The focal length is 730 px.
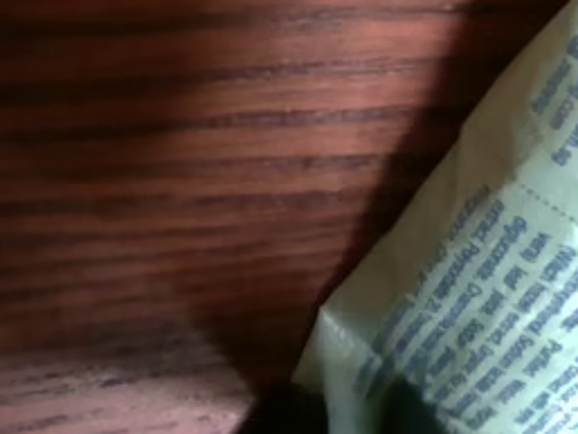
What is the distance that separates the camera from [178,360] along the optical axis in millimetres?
94

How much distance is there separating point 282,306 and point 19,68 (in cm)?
4.2

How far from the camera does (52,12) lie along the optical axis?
6.9 centimetres

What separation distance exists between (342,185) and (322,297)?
0.016 metres

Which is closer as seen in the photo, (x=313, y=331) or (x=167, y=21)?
(x=167, y=21)

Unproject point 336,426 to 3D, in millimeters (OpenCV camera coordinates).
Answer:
(6, 27, 96)

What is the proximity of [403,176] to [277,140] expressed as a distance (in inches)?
0.65

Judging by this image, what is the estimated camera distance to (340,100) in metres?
0.080

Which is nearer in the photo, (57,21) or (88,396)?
(57,21)

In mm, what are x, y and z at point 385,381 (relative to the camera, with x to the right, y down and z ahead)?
(12, 20, 93)

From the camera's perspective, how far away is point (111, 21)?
7.1cm

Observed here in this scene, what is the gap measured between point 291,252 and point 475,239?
2.2 cm

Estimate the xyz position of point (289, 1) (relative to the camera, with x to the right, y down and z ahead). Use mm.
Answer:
(0, -22, 73)

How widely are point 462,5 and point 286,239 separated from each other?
3.4 cm

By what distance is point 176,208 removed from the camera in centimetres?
8.3

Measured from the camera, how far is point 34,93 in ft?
0.240

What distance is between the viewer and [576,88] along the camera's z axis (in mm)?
71

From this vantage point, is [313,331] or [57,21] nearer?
[57,21]

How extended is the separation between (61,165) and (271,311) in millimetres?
32

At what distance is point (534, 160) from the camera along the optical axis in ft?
0.247

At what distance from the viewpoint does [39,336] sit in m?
0.088
